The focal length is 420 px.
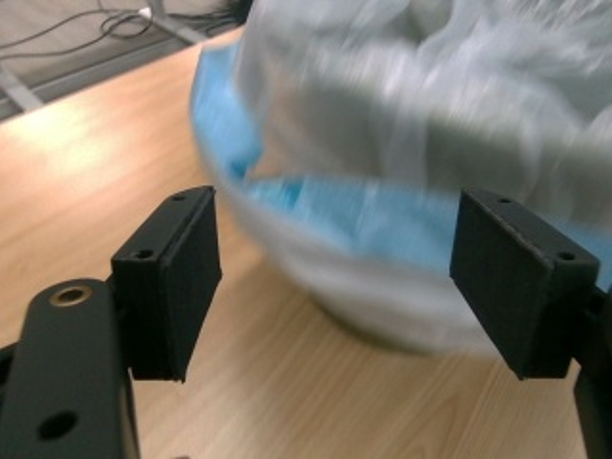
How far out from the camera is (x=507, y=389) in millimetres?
273

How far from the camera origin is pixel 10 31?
1866 mm

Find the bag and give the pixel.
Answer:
[482,123]

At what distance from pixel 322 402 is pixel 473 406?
0.098 m

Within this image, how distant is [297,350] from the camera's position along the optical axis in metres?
0.285

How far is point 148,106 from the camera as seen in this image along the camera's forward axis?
472 millimetres

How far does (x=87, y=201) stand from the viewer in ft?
1.214

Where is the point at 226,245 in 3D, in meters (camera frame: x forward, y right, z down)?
(0.343, -0.065, 0.013)

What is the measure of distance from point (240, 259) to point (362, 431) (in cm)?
15.6

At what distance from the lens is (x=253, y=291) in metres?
0.315

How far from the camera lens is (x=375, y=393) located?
26.8cm

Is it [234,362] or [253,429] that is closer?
[253,429]

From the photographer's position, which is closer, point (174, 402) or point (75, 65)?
point (174, 402)

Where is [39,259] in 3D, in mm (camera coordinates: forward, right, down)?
(327, -209, 23)

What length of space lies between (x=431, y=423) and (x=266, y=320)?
12.8 cm

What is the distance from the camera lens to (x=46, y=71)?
1666 millimetres

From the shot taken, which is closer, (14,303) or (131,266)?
(131,266)

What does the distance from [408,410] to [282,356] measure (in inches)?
3.49
